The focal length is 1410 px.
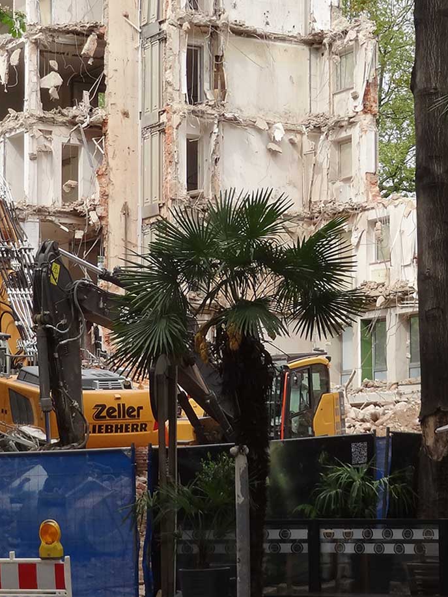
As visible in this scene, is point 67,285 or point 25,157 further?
point 25,157

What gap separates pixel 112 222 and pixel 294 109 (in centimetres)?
899

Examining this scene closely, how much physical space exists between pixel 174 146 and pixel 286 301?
3833cm

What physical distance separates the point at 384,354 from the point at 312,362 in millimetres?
16087

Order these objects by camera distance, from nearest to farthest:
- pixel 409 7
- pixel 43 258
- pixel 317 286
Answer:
pixel 317 286 < pixel 43 258 < pixel 409 7

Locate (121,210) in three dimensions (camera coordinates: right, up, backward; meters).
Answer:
(-3.86, 3.31, -52.98)

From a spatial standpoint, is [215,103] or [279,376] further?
[215,103]

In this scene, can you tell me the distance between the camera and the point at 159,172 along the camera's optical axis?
52.3 meters

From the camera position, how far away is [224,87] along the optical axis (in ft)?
177

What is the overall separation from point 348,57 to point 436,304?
40.5 metres

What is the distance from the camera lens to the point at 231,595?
14.1 m

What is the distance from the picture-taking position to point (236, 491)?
1271 centimetres

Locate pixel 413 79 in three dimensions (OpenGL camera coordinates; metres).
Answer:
(2.24, 2.59, -16.62)

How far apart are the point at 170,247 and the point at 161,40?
39.9m

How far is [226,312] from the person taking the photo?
13774 mm

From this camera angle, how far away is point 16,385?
29.7 meters

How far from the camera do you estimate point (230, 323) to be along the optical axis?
1353 centimetres

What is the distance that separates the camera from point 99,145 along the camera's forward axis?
53969mm

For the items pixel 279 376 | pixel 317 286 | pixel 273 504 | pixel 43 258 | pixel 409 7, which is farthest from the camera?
pixel 409 7

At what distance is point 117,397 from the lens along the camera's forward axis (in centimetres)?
2881

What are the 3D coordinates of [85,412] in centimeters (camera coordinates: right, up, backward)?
(-281, -231, -2860)

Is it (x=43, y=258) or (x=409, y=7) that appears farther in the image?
(x=409, y=7)

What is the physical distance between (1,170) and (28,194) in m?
2.56
